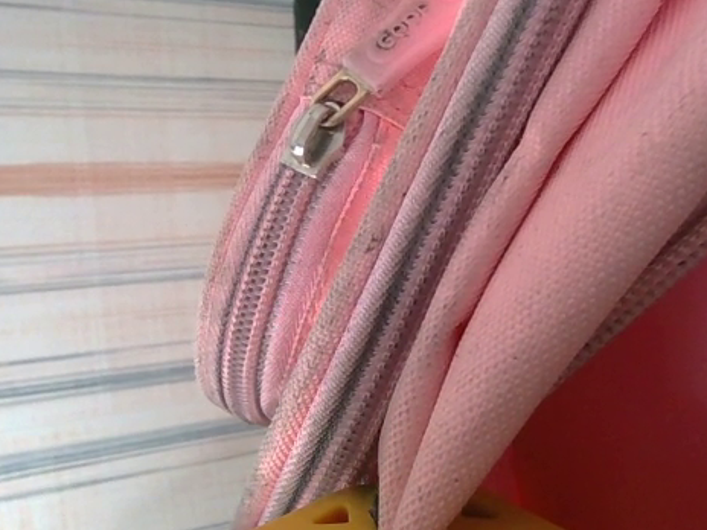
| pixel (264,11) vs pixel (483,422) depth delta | 691mm |
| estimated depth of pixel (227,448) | 697mm |
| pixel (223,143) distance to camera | 743mm |
